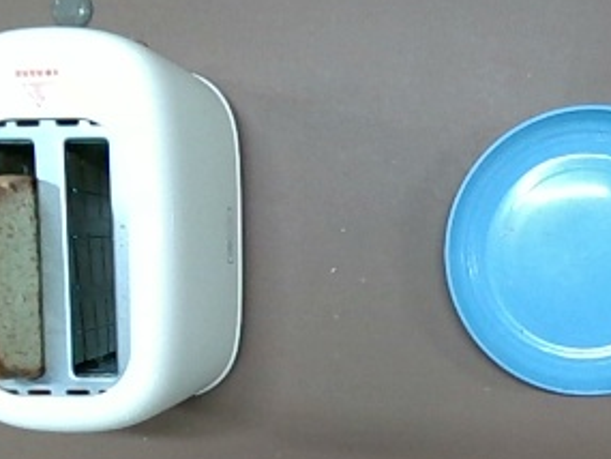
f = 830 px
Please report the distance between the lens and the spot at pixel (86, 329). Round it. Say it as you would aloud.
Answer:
Forty-nine centimetres.
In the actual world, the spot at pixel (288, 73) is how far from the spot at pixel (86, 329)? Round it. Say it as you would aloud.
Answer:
Twenty-four centimetres.
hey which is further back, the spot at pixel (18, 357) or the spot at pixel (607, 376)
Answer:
The spot at pixel (607, 376).
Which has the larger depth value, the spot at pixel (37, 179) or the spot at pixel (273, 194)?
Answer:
The spot at pixel (273, 194).
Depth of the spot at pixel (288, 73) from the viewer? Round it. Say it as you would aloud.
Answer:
Sixty-one centimetres.
